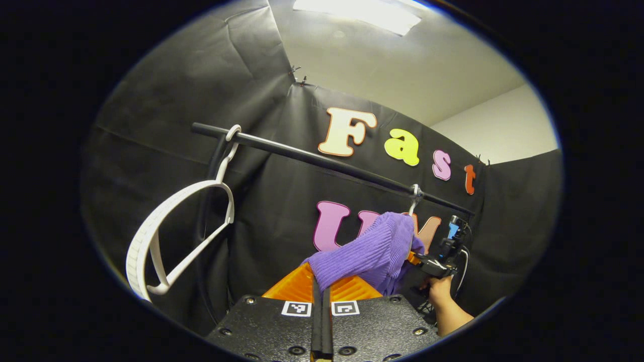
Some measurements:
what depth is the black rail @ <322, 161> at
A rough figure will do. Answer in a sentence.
The distance from the camera to the black rail @ <322, 161> comes out to 0.23 m.
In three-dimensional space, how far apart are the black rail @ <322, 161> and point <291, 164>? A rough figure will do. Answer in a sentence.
The straight-line distance between the black rail @ <322, 161> and point <291, 164> is 0.47 m.
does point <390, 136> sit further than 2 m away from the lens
Nope.
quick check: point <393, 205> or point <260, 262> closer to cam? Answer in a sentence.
In this photo, of point <393, 205> and point <260, 262>, the one closer to the camera is point <260, 262>.
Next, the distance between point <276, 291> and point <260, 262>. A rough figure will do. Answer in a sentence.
Going straight from point <276, 291> to point <260, 262> covers 0.64 m.
